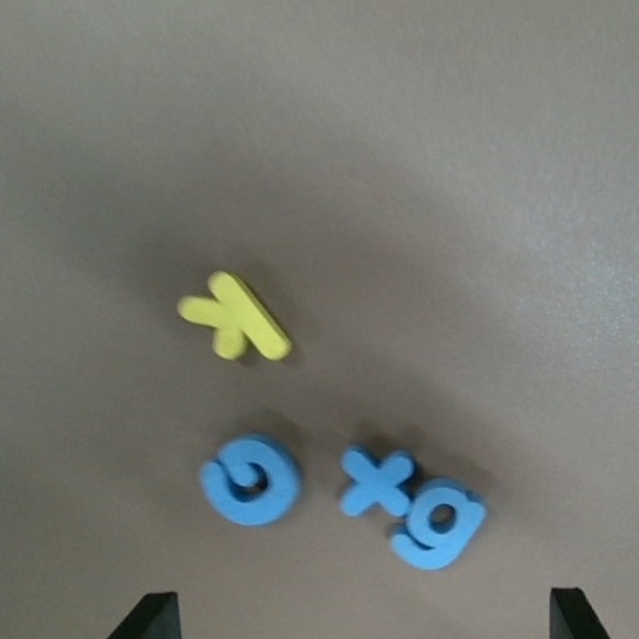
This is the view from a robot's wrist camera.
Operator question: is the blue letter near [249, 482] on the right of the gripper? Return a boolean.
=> false
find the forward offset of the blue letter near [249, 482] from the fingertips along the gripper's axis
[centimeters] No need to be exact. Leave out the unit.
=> 6
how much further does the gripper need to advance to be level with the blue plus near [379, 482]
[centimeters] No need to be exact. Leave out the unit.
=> 6
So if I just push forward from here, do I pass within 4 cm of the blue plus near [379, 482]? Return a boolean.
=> true
